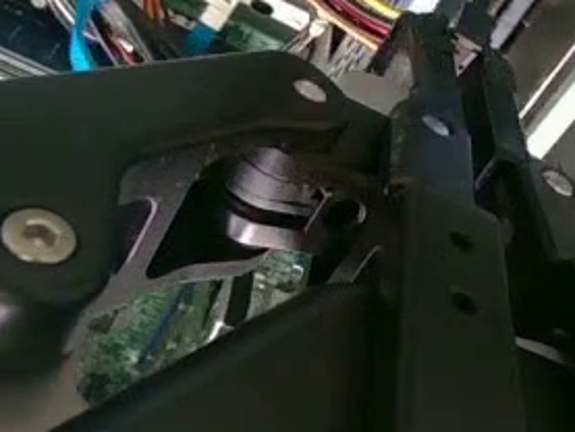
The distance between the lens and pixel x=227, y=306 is 34 centimetres.
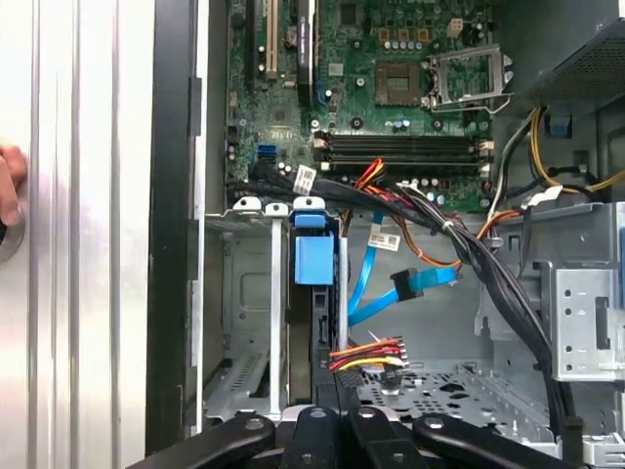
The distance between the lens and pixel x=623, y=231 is 21 centimetres.
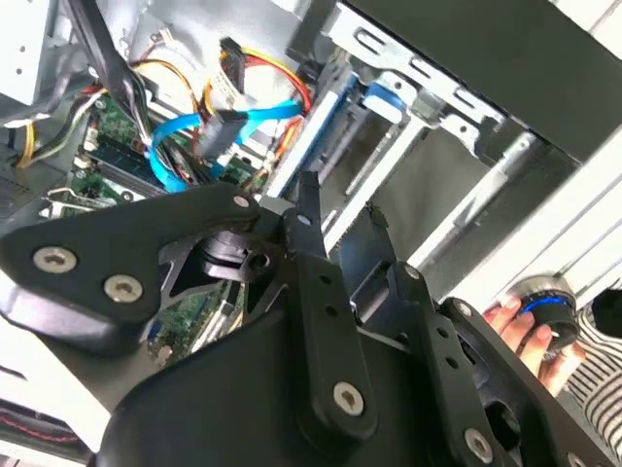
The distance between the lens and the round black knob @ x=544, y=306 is 39 centimetres.
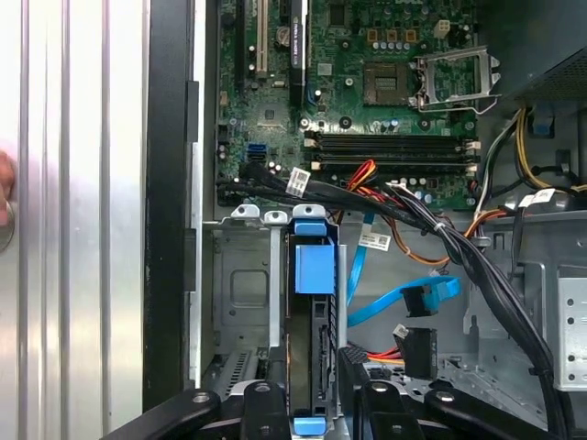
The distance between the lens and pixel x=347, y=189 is 28 centimetres.
